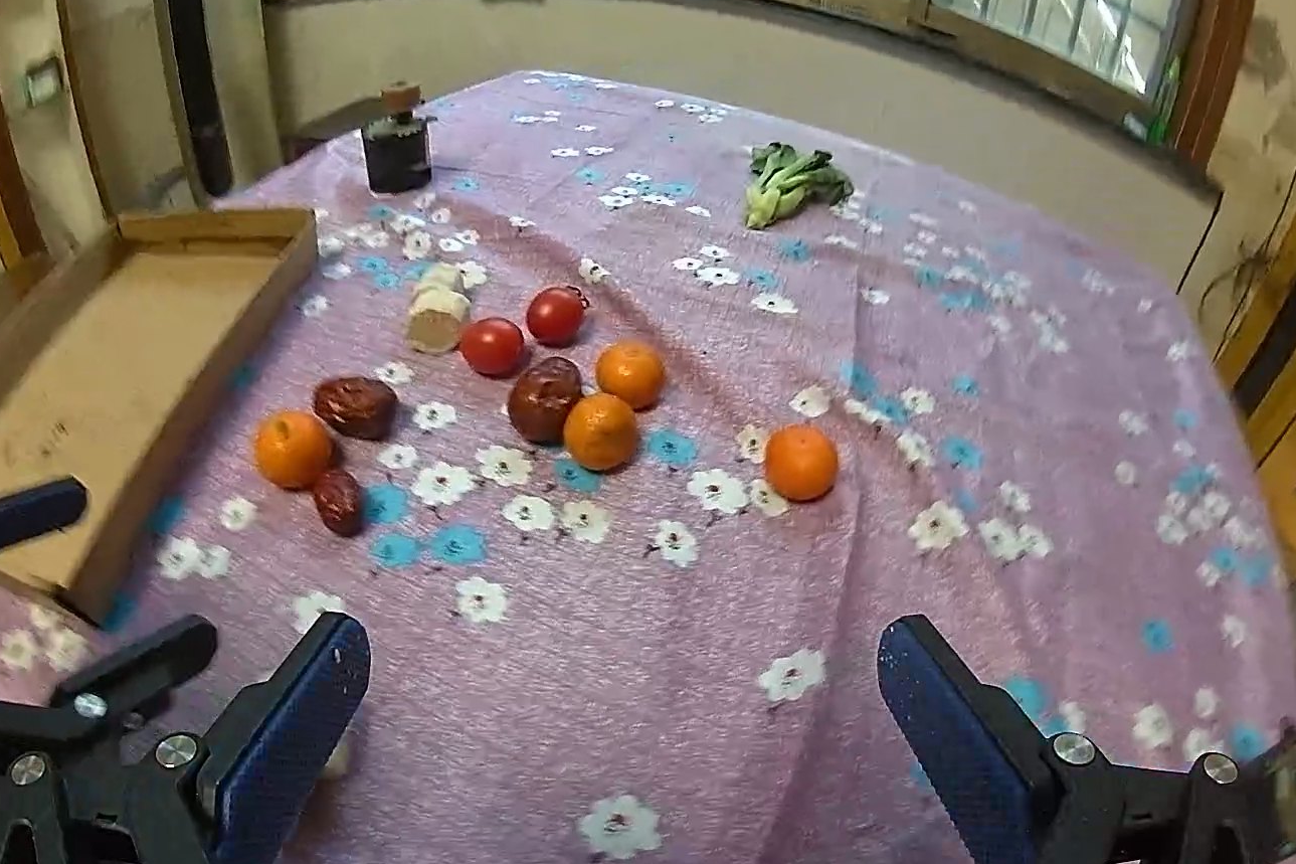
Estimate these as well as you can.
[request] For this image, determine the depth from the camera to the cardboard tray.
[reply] Maybe 28.1 centimeters.
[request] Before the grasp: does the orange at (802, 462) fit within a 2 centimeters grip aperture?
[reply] no
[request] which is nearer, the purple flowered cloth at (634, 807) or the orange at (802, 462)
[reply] The purple flowered cloth sits closer.
